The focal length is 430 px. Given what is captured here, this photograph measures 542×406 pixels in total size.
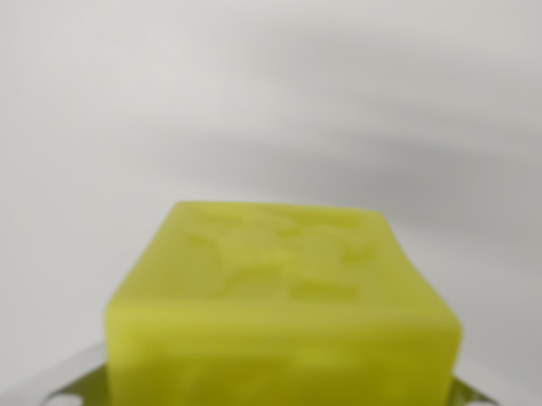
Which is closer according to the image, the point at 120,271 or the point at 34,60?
the point at 34,60

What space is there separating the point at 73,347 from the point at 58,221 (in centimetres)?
12.5

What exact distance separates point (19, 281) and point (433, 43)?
40.0cm

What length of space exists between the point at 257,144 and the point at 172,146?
6.8 centimetres

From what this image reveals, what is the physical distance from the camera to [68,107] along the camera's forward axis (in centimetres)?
33.8

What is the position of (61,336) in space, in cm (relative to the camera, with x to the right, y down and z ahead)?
(-20.2, 12.3, 40.3)

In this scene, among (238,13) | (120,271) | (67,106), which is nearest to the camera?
(238,13)

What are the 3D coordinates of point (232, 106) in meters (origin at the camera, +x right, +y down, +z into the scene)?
(-0.035, -0.075, 0.332)

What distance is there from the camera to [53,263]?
1.253 feet

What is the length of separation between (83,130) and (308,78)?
18.3 centimetres

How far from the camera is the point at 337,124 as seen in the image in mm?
333

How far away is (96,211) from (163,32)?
15.7cm

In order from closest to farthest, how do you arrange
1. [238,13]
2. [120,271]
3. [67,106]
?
[238,13] → [67,106] → [120,271]

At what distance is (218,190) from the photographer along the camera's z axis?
353 mm

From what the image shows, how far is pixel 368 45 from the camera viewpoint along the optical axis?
1.033 ft

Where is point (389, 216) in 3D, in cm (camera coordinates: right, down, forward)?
(9.1, 1.0, 35.2)

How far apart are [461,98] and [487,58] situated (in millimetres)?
32

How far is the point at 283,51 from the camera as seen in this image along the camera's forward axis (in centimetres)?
31.8

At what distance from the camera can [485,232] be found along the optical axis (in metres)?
0.353

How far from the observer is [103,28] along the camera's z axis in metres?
0.318

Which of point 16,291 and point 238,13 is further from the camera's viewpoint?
point 16,291

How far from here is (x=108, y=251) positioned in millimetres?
375

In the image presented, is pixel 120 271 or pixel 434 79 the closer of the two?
pixel 434 79
